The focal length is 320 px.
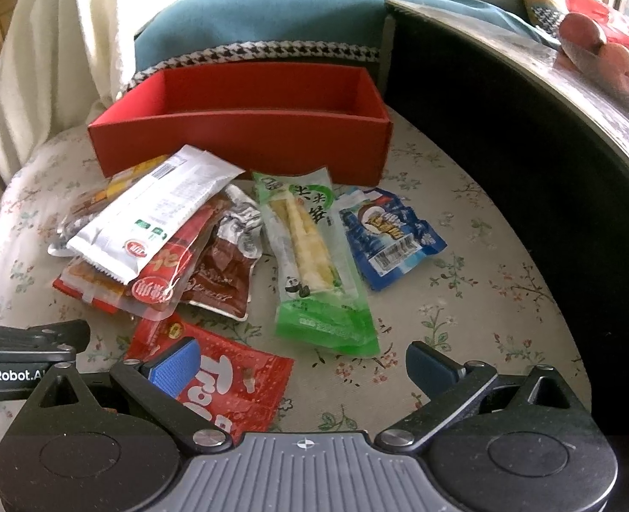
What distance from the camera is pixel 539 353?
0.194 metres

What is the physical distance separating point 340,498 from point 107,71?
479 mm

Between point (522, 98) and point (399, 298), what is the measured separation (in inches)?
7.91

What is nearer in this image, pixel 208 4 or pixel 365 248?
pixel 365 248

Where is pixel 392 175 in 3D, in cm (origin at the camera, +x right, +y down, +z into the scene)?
(7.9, -8.1, 30.8)

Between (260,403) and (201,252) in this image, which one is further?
(201,252)

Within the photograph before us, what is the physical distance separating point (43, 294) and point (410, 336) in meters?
0.295

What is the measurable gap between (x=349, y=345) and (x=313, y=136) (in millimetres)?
171

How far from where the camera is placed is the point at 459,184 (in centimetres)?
30.7

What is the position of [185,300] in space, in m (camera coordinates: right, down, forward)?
(-0.078, 0.027, 0.181)

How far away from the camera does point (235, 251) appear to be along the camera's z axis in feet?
0.703

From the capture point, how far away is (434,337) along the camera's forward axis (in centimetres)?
20.1

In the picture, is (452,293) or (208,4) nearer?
(452,293)

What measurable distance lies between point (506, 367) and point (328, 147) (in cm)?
22.5

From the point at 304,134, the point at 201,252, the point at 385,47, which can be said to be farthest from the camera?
the point at 385,47

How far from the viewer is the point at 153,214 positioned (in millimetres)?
189

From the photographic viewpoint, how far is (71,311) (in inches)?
7.49

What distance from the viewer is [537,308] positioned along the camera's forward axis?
21.7 cm

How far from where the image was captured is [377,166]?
27.6cm

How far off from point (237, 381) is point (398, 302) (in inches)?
4.73

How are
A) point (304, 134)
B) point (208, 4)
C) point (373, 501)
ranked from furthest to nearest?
point (208, 4) > point (304, 134) > point (373, 501)

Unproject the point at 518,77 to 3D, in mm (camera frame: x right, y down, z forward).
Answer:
(169, -149, 193)

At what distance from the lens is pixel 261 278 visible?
222 mm
